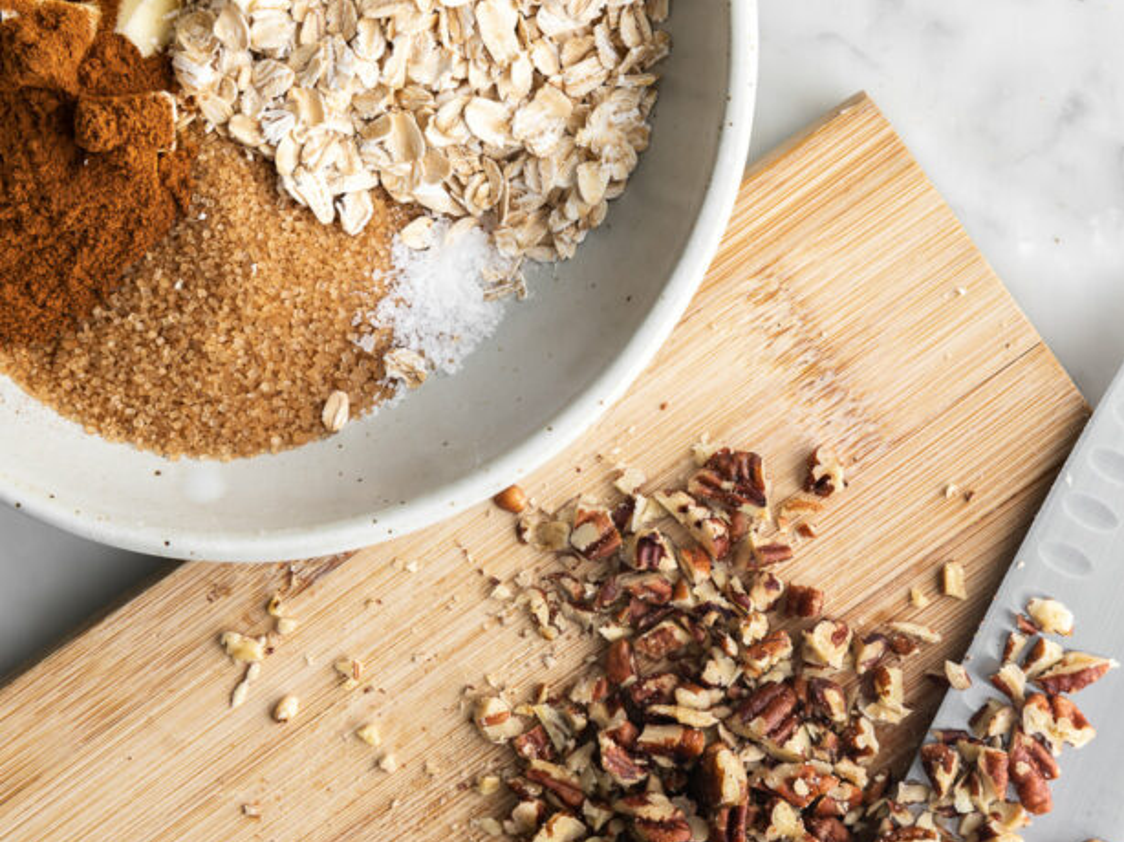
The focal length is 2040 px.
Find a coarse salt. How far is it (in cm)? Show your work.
Location: (443, 297)
Endpoints: (412, 350), (480, 229)
Apparent size = √((480 - 412)² + (350 - 229)²) = 139 px
True size ≈ 2.9 cm
Depth = focal length × true size / apparent size = 2040 × 2.9 / 139 = 42.6 cm
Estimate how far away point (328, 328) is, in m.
0.42
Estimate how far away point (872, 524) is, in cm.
45.1
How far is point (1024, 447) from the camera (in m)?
0.45
